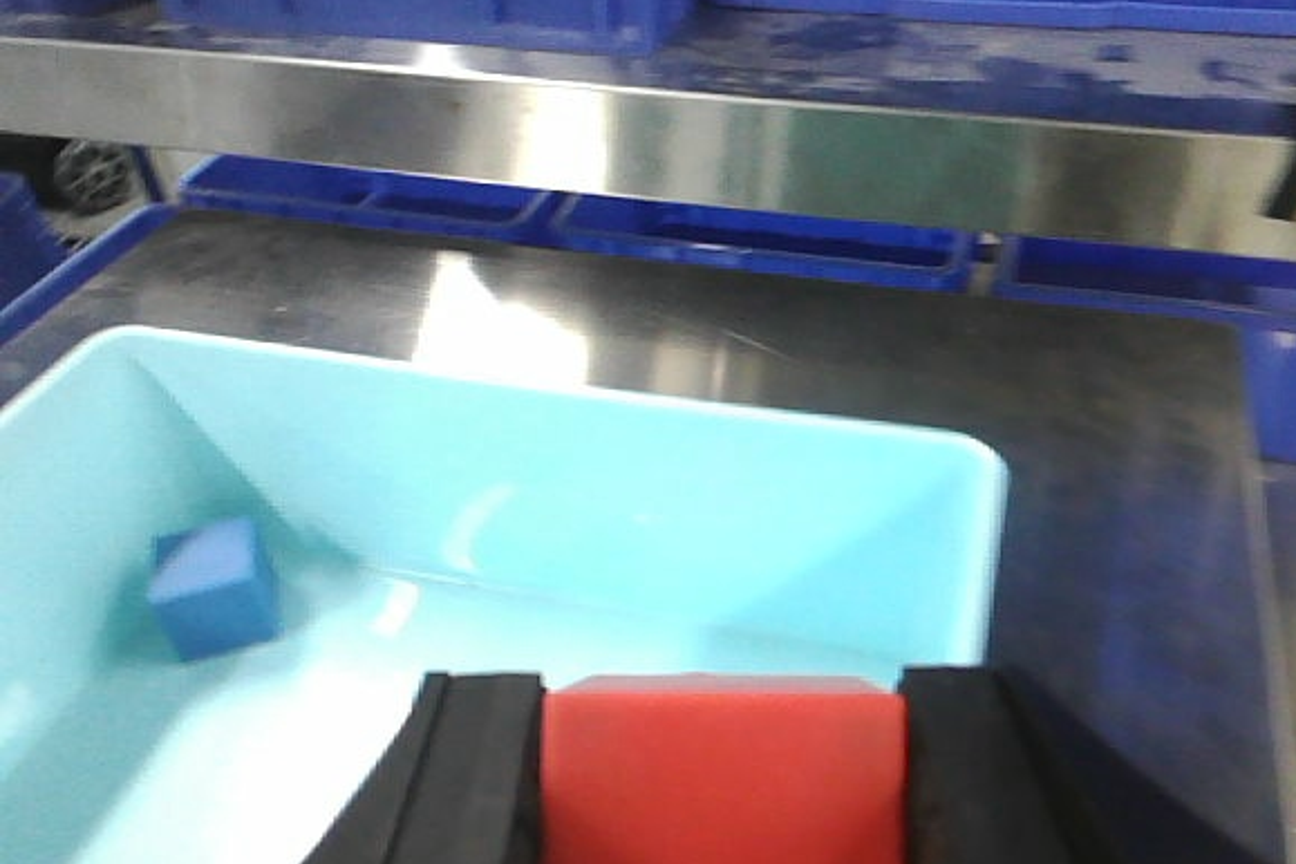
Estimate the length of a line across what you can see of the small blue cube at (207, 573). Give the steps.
Real span ≈ 4.5 cm
Endpoints: (195, 530), (229, 651)
Span in the image = √((229 - 195)² + (651 - 530)²) = 126 px
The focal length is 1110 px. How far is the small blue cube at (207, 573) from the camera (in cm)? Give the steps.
Distance from the camera = focal length × real span / span in the image = 1110 × 4.5 / 126 = 39.6 cm
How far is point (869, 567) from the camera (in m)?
0.372
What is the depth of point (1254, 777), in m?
0.360
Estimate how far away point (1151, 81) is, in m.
0.548
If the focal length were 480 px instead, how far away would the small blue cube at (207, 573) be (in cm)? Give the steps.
Distance from the camera = focal length × real span / span in the image = 480 × 4.5 / 126 = 17.1 cm
